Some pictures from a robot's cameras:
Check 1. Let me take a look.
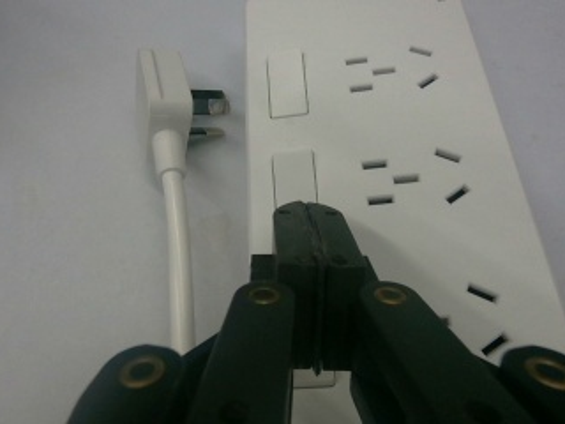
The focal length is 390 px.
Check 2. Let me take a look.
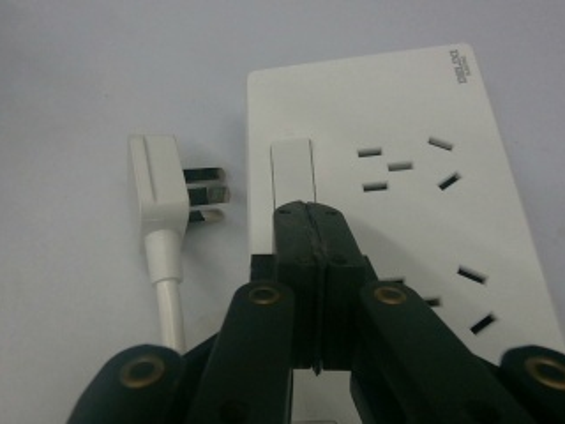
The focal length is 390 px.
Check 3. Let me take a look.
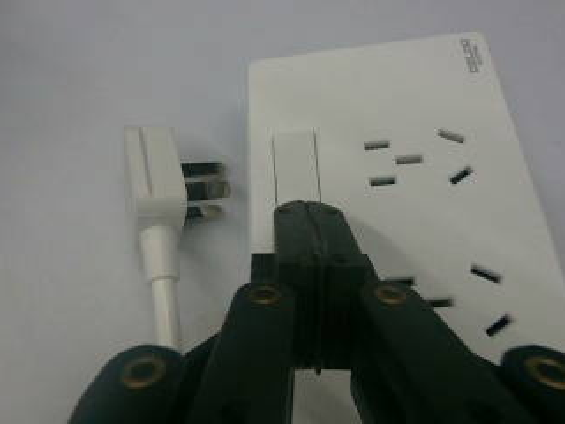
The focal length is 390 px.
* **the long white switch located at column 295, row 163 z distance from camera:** 12.3 centimetres
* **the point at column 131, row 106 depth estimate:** 17.3 centimetres
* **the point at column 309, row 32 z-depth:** 17.5 centimetres
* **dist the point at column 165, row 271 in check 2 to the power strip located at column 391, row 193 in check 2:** 7.6 centimetres
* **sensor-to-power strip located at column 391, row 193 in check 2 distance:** 12.4 centimetres
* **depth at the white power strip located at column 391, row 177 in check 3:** 11.9 centimetres
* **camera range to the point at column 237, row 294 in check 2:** 7.2 centimetres
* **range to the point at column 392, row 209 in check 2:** 12.2 centimetres
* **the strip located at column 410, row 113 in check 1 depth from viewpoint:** 13.1 centimetres
